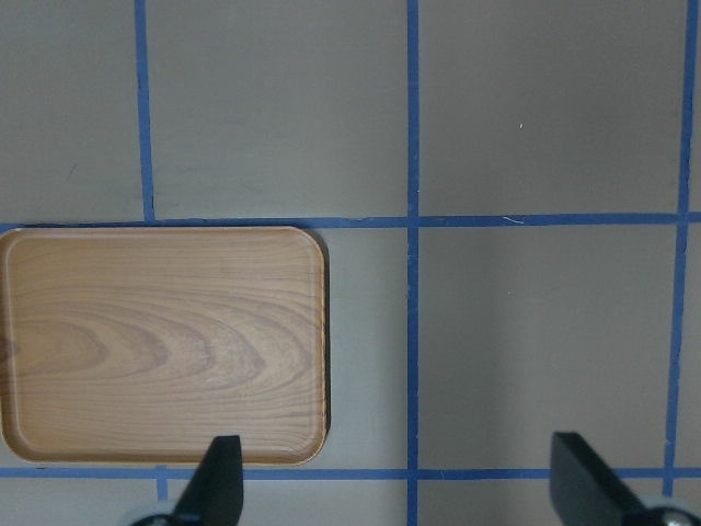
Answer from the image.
- I'd like the distance from the camera to the point at x=403, y=54. Give it in millimeters.
- approx. 453 mm
- What distance separates the tray at pixel x=165, y=345 from the camera, in millimeters?
- approx. 481 mm
- What is the distance between the camera and the point at x=457, y=53, in millimeters?
- approx. 452 mm
- Estimate, in the real 3D scene, the distance from the point at x=403, y=54 to the tray at pixel x=165, y=345. Give it in millimeters.
- approx. 346 mm
- The point at x=149, y=139 is how far from the camera, in millimeters?
- approx. 466 mm
- Between the point at x=260, y=167 and the point at x=460, y=70, what's the distance, in millimeters?
- approx. 200 mm
